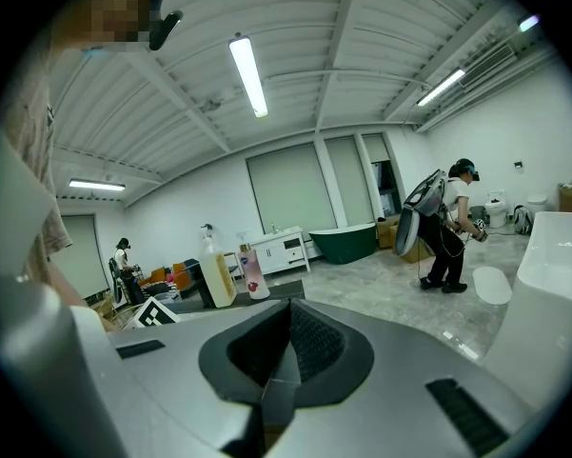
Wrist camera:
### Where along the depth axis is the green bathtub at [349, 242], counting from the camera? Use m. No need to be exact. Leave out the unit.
2.3

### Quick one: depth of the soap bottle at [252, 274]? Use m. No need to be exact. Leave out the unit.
0.5

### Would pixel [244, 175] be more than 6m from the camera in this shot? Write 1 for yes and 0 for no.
0

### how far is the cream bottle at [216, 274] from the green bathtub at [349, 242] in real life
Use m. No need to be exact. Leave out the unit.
2.2

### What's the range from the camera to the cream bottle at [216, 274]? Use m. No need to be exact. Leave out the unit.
0.5

